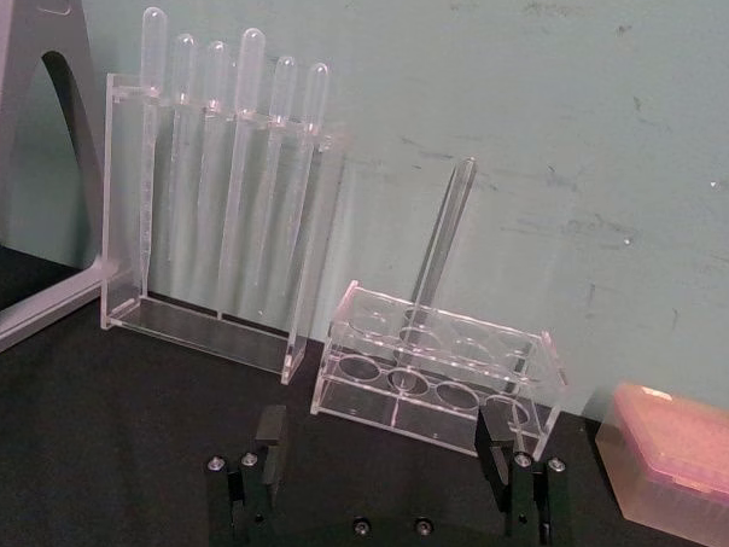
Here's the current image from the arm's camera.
Is the surface at <215, 437> farther from the camera than the surface at <79, 227>, or is it the other way around? The surface at <79, 227>.
The surface at <623, 455> closer than the surface at <202, 510>? Reply YES or NO. NO.
Checking: how far is the surface at <188, 80> from my camera right now? About 12.4 inches.
how far apart the surface at <215, 437> and the surface at <202, 510> About 2.0 inches.
What's the range from the camera to the surface at <633, 137>? About 12.6 inches.
